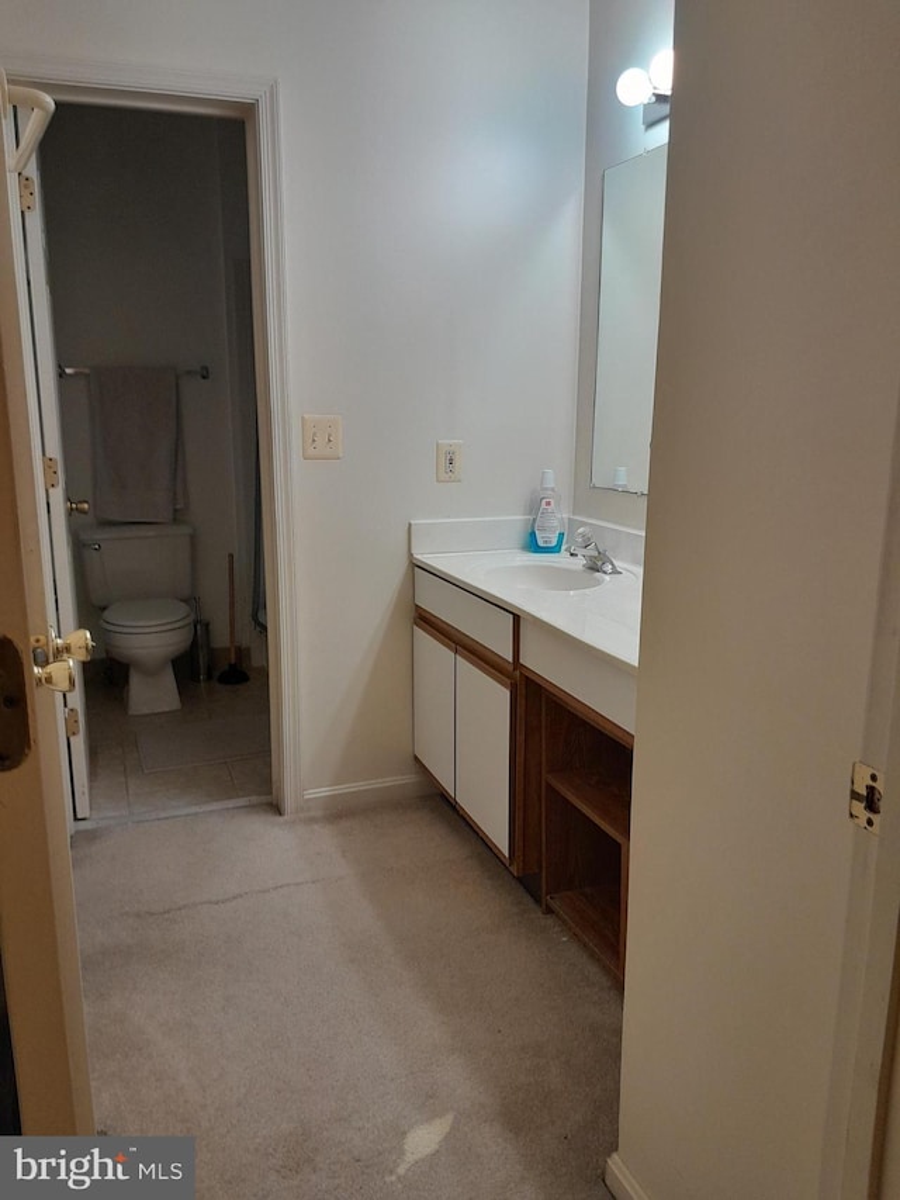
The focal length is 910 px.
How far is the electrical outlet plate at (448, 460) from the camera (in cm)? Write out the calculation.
Edge pixels: (448, 441), (448, 483)
Physical size ≈ 12.8 cm
Size in pixels = 483 - 441 = 42 px
Distance from the camera = focal length * physical size / size in pixels = 910 * 12.8 / 42 = 277.3 cm
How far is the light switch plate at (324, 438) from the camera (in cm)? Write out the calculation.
Edge pixels: (321, 415), (321, 461)
Physical size ≈ 13.1 cm
Size in pixels = 461 - 415 = 46 px
Distance from the camera = focal length * physical size / size in pixels = 910 * 13.1 / 46 = 259.2 cm
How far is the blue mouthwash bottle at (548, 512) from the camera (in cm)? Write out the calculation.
Edge pixels: (546, 469), (546, 554)
Physical size ≈ 26.1 cm
Size in pixels = 554 - 469 = 85 px
Distance from the camera = focal length * physical size / size in pixels = 910 * 26.1 / 85 = 279.4 cm
